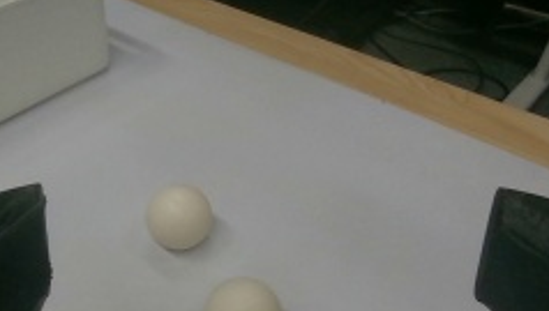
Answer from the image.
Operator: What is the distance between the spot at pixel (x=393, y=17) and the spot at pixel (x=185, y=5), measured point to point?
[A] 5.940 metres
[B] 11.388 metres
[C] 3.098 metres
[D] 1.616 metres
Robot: [D] 1.616 metres
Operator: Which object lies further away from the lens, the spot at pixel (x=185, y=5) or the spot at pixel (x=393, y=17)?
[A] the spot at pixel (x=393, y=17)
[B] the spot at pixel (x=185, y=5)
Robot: [A] the spot at pixel (x=393, y=17)
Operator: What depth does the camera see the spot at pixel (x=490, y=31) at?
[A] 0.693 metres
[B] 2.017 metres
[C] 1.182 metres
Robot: [B] 2.017 metres
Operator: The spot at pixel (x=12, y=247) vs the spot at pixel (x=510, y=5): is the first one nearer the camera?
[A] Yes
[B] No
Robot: [A] Yes
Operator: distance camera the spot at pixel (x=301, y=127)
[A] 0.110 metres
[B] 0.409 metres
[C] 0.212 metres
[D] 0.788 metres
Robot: [B] 0.409 metres
